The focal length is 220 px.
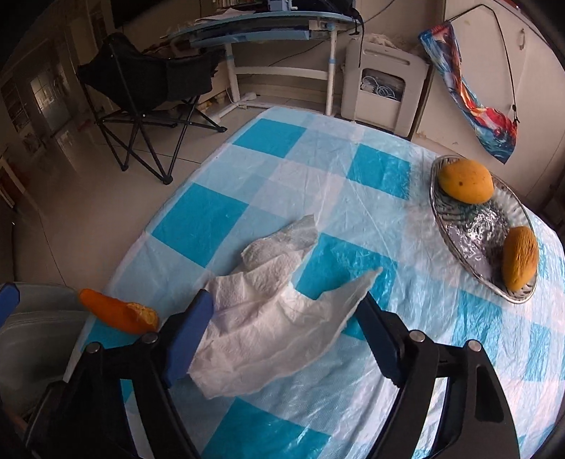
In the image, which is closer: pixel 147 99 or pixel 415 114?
pixel 147 99

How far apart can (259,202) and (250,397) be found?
0.409 ft

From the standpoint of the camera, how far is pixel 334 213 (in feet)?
0.485

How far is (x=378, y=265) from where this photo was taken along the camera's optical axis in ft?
0.411

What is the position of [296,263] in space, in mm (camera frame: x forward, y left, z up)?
(120, -8, -19)

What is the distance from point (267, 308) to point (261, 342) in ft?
0.059

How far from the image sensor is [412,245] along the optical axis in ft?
0.432

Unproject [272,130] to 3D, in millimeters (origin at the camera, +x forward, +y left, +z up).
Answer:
(208, 10, 101)

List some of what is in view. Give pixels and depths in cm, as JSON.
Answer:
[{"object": "table", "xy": [219, 218], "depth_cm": 14.9}]

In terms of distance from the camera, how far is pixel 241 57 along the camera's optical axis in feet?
3.392

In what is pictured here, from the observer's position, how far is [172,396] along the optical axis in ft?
0.273

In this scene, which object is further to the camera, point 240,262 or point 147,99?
point 147,99

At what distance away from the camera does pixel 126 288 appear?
11.8 centimetres

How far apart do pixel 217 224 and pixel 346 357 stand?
4.56 inches

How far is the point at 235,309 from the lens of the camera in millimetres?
105

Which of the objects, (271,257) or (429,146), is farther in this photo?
(429,146)

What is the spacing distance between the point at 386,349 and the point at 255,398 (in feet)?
0.226

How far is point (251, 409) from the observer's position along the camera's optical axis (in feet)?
0.269
